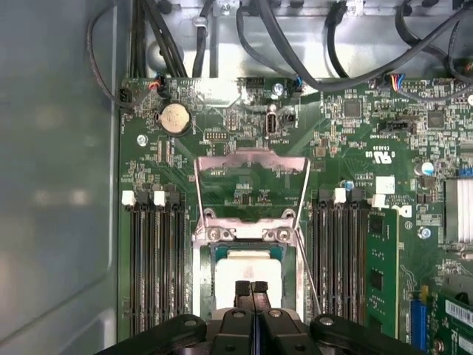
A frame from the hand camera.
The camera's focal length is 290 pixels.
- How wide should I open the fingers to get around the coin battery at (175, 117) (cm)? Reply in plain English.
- The width of the coin battery at (175, 117) is 2.1 centimetres.
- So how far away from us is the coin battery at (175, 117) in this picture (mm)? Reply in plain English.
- The estimated depth of the coin battery at (175, 117) from the camera is 198 millimetres.
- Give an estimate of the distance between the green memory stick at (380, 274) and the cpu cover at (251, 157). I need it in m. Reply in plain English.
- The vector from the green memory stick at (380, 274) to the cpu cover at (251, 157) has a length of 0.109 metres.
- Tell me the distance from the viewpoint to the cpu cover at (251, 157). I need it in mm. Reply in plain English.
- The depth of the cpu cover at (251, 157) is 201 millimetres.
